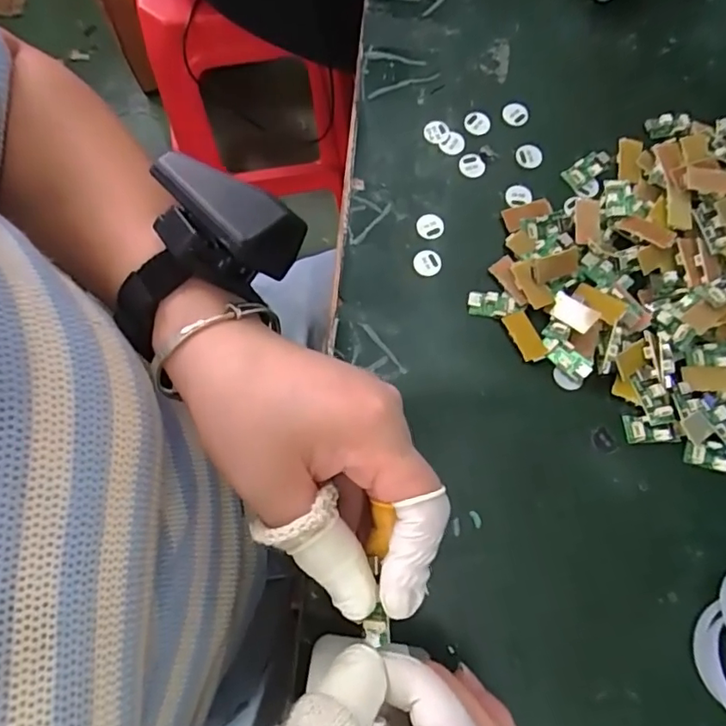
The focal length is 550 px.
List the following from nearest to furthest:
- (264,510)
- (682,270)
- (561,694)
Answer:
1. (264,510)
2. (561,694)
3. (682,270)

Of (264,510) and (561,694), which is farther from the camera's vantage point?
(561,694)

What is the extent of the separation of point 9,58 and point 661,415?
381 millimetres

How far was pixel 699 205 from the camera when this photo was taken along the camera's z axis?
0.338 meters

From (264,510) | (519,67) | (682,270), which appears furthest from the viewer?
(519,67)

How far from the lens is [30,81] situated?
267 millimetres

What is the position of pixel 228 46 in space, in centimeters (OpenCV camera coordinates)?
(-18.8, -44.2, 76.9)

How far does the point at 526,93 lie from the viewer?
37.6cm

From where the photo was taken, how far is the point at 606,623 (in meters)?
0.289

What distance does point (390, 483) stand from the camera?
197mm

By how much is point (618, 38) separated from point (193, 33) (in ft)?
1.911

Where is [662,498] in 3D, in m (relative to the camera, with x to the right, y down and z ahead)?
(0.166, 0.075, 0.305)

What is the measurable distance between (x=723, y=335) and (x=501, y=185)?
6.40 inches

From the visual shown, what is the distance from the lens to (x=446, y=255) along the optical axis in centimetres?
34.1

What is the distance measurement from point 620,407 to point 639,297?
0.073 metres

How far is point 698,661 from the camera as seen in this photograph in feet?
0.932

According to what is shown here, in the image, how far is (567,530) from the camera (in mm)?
300

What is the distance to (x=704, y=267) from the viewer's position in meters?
0.333

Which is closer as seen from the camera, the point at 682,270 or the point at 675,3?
the point at 682,270

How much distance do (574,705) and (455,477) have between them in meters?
0.126

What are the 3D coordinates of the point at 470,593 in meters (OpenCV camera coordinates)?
(0.056, 0.122, 0.290)

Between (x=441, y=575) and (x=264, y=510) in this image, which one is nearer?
(x=264, y=510)

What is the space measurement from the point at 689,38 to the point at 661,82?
0.171ft
